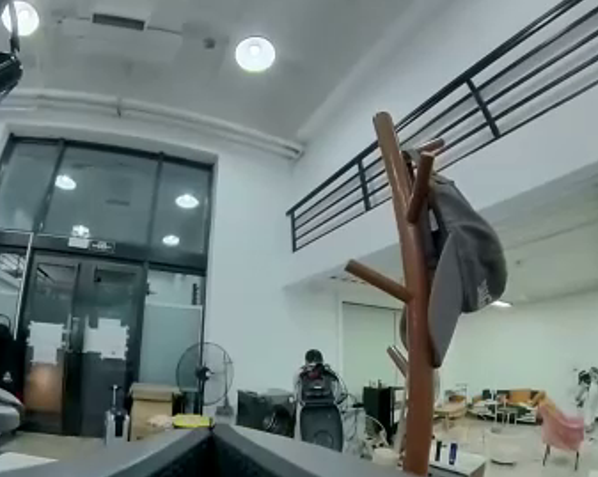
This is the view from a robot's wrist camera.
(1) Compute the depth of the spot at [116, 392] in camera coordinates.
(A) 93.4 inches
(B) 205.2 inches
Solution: A
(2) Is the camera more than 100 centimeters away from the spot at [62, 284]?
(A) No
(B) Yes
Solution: B
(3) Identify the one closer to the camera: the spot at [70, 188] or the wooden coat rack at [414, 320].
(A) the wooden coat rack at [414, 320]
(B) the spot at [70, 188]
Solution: A
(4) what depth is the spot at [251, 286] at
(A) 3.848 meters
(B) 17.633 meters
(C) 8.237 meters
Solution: A
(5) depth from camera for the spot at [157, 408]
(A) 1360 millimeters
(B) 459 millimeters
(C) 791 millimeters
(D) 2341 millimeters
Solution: D
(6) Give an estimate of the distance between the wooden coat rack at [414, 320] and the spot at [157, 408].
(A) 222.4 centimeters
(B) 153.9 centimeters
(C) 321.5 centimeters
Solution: C
